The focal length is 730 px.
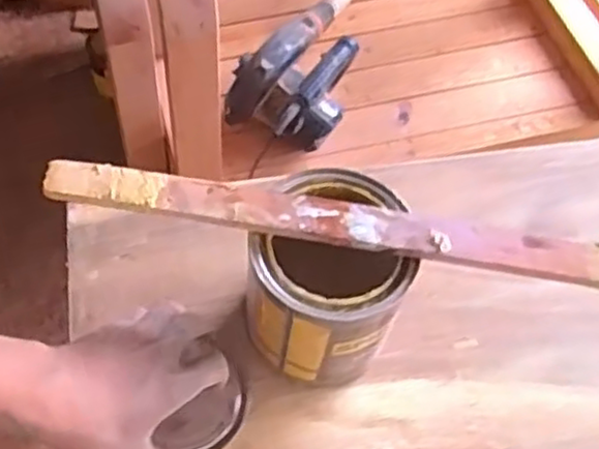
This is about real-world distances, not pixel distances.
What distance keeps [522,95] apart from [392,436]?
87.4 cm

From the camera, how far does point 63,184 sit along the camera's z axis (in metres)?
0.45

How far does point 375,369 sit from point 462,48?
916 mm

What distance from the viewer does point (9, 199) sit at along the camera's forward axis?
1.56m

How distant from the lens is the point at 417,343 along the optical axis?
0.56 metres

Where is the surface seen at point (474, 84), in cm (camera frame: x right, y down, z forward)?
(29.7, -24.1, 127.8)

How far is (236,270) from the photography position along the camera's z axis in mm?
584

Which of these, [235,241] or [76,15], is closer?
[235,241]

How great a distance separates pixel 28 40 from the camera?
170.7 cm

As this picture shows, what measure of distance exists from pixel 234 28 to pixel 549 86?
0.56 metres

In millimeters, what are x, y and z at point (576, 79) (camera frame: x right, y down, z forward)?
(472, -251, 1302)

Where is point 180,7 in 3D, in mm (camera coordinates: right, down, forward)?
(-126, -231, 757)

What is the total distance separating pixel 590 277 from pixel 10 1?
1.66m

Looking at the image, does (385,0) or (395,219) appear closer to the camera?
(395,219)

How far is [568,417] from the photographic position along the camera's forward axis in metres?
0.55

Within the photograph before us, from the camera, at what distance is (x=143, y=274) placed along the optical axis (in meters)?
0.58

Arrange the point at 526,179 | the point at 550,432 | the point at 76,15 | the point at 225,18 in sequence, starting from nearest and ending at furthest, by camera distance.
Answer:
the point at 550,432 → the point at 526,179 → the point at 225,18 → the point at 76,15

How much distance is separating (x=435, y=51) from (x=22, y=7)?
1.03 m

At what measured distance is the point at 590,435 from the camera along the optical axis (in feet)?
1.78

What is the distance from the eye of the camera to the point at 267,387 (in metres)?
0.54

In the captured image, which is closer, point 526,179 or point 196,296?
point 196,296

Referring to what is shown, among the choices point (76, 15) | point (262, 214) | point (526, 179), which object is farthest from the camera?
point (76, 15)

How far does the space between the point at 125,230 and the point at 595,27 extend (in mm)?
1044
